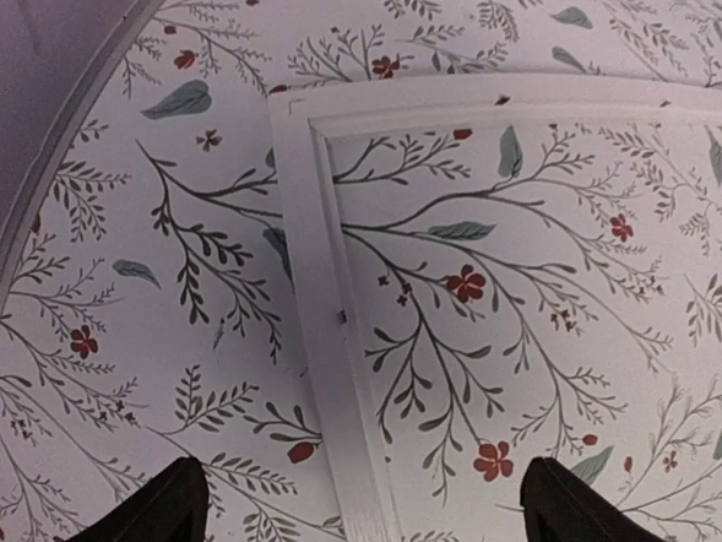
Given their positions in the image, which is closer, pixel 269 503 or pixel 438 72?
pixel 269 503

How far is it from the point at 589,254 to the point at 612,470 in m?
0.105

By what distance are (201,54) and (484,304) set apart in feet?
0.572

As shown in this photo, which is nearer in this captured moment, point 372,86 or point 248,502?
point 248,502

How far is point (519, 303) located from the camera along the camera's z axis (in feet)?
0.550

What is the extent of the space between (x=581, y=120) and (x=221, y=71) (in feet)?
0.592

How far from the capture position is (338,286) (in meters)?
0.149

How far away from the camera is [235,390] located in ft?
0.501

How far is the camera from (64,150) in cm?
16.1

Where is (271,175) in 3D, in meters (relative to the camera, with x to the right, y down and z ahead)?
(-0.037, -0.039, 0.167)

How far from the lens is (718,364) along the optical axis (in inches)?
6.83

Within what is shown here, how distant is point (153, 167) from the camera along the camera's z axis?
16.3cm

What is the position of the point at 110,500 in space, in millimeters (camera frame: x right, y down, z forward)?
(-108, 99, 139)

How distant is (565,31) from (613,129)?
0.218ft

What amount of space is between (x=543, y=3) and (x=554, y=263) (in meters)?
0.161

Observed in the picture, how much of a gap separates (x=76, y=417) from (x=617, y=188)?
0.905 ft

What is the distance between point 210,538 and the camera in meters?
0.141

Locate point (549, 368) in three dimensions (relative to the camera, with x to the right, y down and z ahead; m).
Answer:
(0.081, 0.042, 0.165)

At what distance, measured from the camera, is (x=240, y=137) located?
169mm

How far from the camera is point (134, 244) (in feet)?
0.517

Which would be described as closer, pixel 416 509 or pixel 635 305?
pixel 416 509
